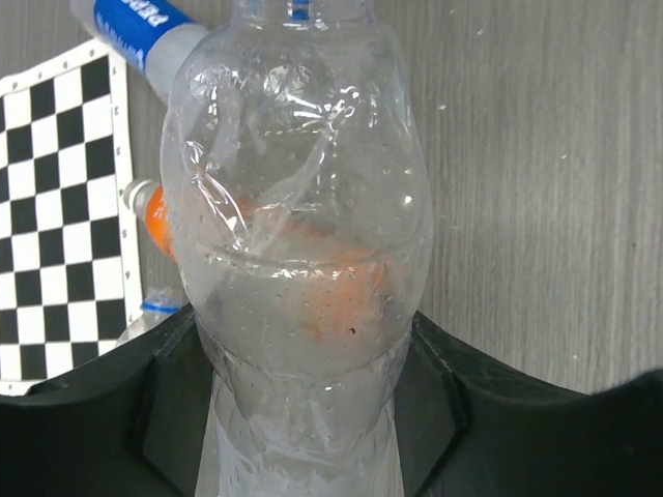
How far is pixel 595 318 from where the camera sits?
0.258 metres

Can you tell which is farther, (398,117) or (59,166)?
(59,166)

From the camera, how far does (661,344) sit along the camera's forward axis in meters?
0.248

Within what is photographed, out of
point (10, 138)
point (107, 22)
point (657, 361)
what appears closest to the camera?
point (657, 361)

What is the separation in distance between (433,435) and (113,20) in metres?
0.354

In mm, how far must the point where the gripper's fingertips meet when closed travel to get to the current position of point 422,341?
54

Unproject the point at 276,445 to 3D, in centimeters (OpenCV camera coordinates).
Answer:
(-1.2, 4.4, 9.8)

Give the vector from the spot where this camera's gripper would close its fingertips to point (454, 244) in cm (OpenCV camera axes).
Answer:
(8.8, -2.1, 13.7)

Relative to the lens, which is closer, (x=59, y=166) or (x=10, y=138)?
(x=59, y=166)

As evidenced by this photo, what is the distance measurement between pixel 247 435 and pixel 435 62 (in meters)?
0.264

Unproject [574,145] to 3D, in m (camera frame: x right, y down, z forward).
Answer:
(0.139, -0.059, 0.263)

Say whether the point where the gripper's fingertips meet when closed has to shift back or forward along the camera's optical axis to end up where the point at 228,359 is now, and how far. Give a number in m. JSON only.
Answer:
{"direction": "back", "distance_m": 0.057}

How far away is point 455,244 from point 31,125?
1.390 feet

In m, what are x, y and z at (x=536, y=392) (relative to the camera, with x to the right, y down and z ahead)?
(0.032, 0.022, 0.071)

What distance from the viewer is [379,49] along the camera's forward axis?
297mm

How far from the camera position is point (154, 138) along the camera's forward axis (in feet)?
1.226

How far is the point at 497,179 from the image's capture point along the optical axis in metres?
0.277

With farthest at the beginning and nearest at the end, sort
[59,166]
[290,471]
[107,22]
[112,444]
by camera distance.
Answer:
[59,166], [107,22], [290,471], [112,444]

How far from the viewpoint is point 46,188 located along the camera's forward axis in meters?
0.422

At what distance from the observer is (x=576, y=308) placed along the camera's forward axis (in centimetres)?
26.2

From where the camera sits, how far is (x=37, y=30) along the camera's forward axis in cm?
43.1

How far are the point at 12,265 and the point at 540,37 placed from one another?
0.501 meters

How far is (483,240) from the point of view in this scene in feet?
0.918

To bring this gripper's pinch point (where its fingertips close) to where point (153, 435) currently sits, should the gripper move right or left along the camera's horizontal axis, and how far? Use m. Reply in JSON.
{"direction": "left", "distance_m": 0.022}

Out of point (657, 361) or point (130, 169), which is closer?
point (657, 361)

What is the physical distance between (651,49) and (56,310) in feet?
1.632

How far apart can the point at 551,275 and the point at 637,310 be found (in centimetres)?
4.5
